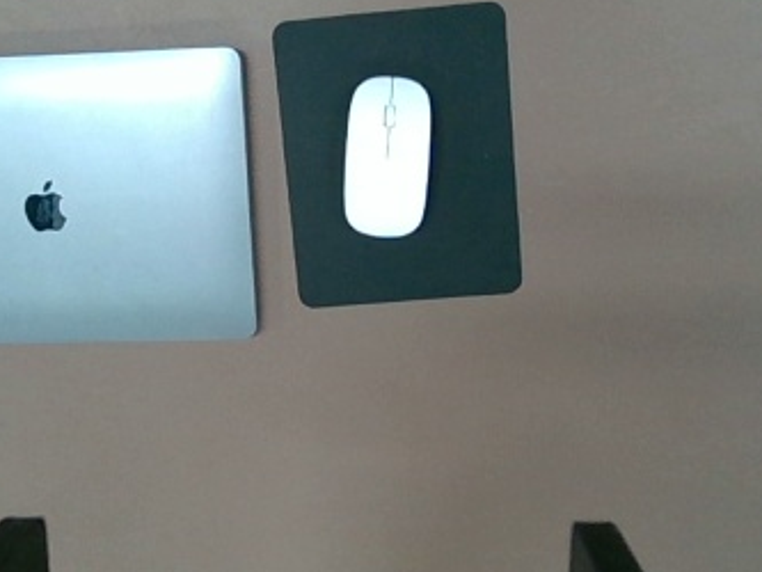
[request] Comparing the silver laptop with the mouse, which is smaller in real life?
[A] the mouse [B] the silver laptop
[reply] A
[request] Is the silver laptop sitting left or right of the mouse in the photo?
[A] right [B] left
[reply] B
